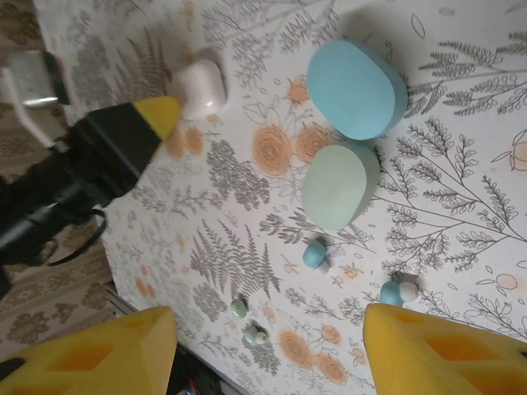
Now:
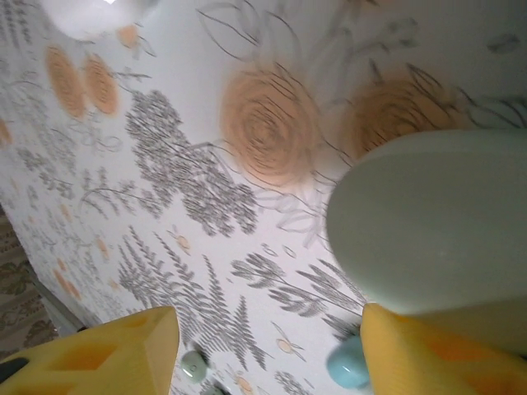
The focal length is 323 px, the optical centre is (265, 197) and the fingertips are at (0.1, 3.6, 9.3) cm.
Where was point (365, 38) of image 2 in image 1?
[299, 114]
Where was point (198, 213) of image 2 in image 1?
[242, 199]
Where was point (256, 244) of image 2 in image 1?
[270, 208]
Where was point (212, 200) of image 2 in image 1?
[249, 189]
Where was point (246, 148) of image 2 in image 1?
[263, 160]
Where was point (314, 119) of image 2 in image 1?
[288, 144]
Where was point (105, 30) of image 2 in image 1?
[201, 115]
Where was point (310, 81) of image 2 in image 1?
[284, 130]
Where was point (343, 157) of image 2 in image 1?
[299, 157]
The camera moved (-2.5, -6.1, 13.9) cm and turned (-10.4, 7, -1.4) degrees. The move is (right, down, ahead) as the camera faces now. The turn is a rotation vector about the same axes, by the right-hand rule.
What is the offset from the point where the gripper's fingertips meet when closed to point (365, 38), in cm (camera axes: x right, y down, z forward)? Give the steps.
In image 1: (299, 114)
Lens distortion: small
Corrected for the turn = (299, 114) rotated by (10.4, -7, 1.4) degrees = (263, 49)
Disparity in x = 263 - 365 = -102 px
Pixels from centre = 263 - 265 = -2 px
Depth = (focal length · move right - pixels from centre · move ahead) / disparity = (323 · (-2.5) - (-2) · 13.9) / (-102) = (-807.5 - (-27.8)) / (-102) = -779.7 / (-102) = 7.6 cm
Right of the camera = (x - centre x) · depth / focal length = (365 - 265) · 7.6 / 323 = 2.4 cm
Down from the camera = (y - centre y) · depth / focal length = (38 - 197) · 7.6 / 323 = -3.7 cm
From the fingertips = (right, down, depth) - fingertips = (2.4, -3.7, 7.6) - (0.1, 3.6, 9.3) = (2.3, -7.3, -1.7) cm
If I closed now, would that point be between the fingertips? no
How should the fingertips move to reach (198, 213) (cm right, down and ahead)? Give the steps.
In image 1: (242, 199)
Lens distortion: small
Corrected for the turn = (242, 199) rotated by (10.4, -7, 1.4) degrees = (202, 138)
Disparity in y = 138 - 213 = -75 px
Pixels from centre = 138 - 197 = -59 px
Depth = (focal length · move down - pixels from centre · move ahead) / disparity = (323 · (-6.1) - (-59) · 13.9) / (-75) = (-1970.3 - (-820.1)) / (-75) = -1150.2 / (-75) = 15.3 cm
Right of the camera = (x - centre x) · depth / focal length = (198 - 265) · 15.3 / 323 = -3.2 cm
Down from the camera = (y - centre y) · depth / focal length = (213 - 197) · 15.3 / 323 = 0.8 cm
From the fingertips = (right, down, depth) - fingertips = (-3.2, 0.8, 15.3) - (0.1, 3.6, 9.3) = (-3.3, -2.8, 6.0) cm
If I closed now, would that point be between the fingertips? no
